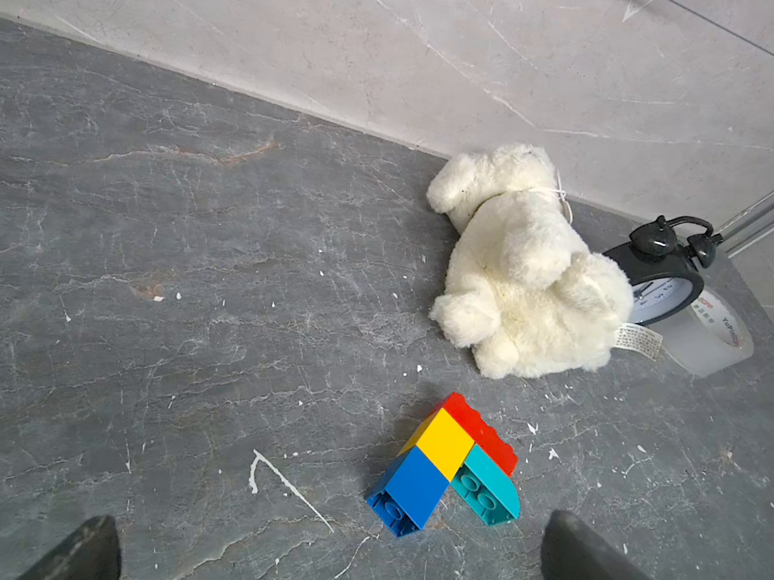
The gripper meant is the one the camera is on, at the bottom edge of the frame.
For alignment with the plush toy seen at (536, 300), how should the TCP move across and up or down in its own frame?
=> right: 17.3 cm, down: 7.8 cm
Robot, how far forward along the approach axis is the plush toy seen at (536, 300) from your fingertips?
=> 26.2 cm
